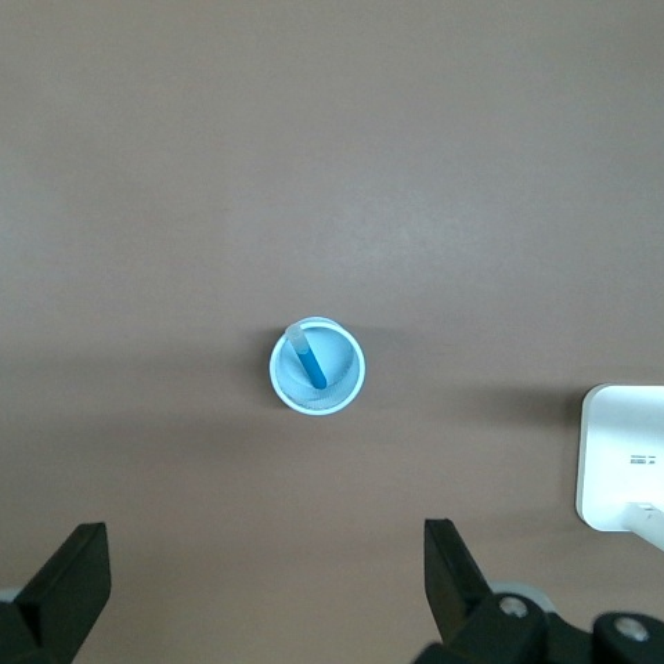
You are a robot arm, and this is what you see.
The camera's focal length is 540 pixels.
the cup at 342,393 sideways distance from gripper (meters) = right: 0.05
the marker at 310,361 fingertip range (meters) = 0.41
the cup at 342,393 offset from the gripper tips along pointing direction (meters) = 0.36
